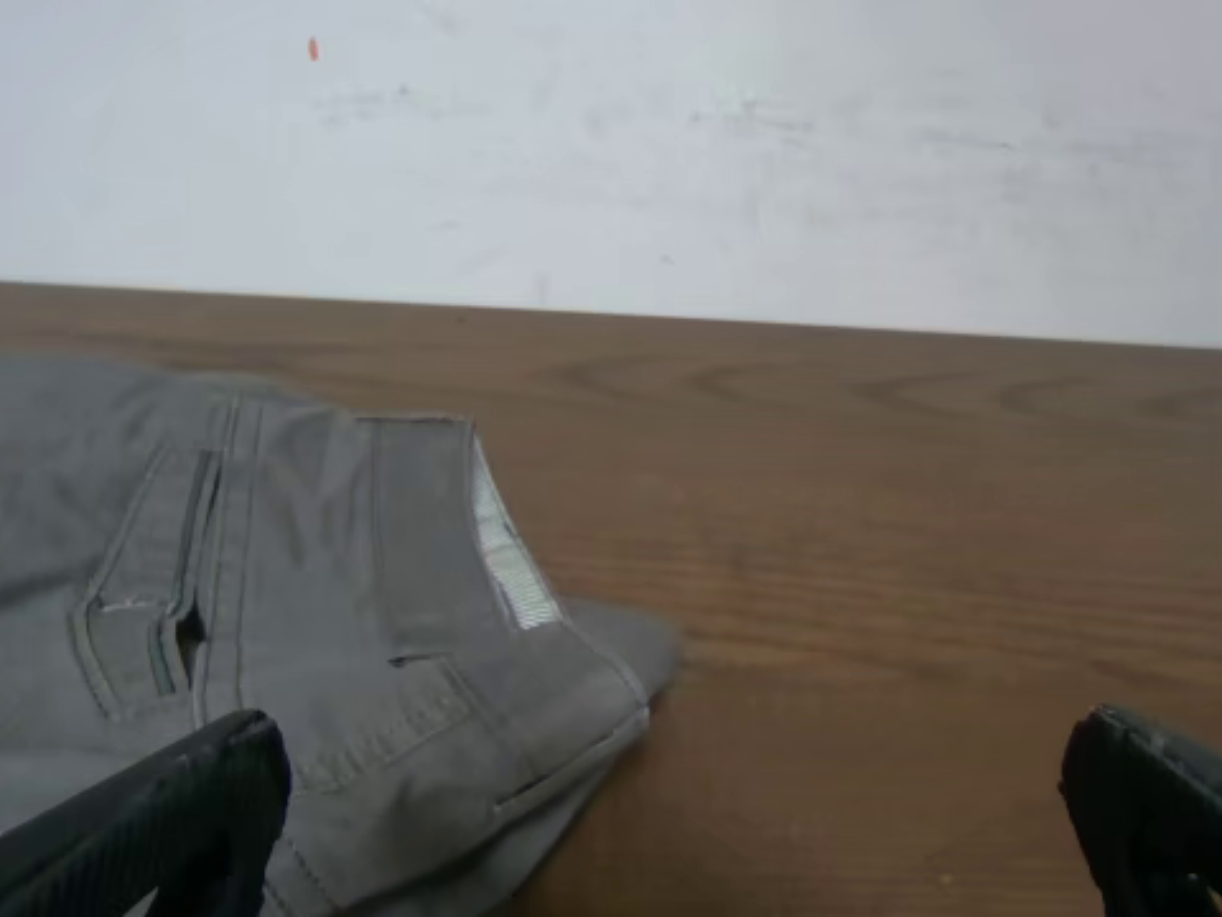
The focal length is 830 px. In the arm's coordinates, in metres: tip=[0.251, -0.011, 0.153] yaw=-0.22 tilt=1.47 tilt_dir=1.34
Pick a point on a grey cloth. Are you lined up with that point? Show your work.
Grey cloth: pixel (174, 548)
Going straight down, the gripper lands: below the picture
Offset right in the picture ≈ -0.160 m
Offset up in the picture ≈ 0.156 m
Picture right, in the arm's axes = (cos(yaw), sin(yaw)) = (cos(-0.22), sin(-0.22)) = (0.976, -0.218)
Picture up, in the arm's axes = (-sin(yaw), cos(yaw)) = (0.218, 0.976)
Move = offset right × picture right + offset up × picture up = -0.160 × (0.976, -0.218) + 0.156 × (0.218, 0.976) = (-0.122, 0.187) m
Goal = tip + move = (0.251, -0.011) + (-0.122, 0.187) = (0.129, 0.176) m
Length of the move = √((-0.122)² + 0.187²) = 0.223 m
Lined up (within 0.02 m)? 0.223 ≥ 0.02, so no
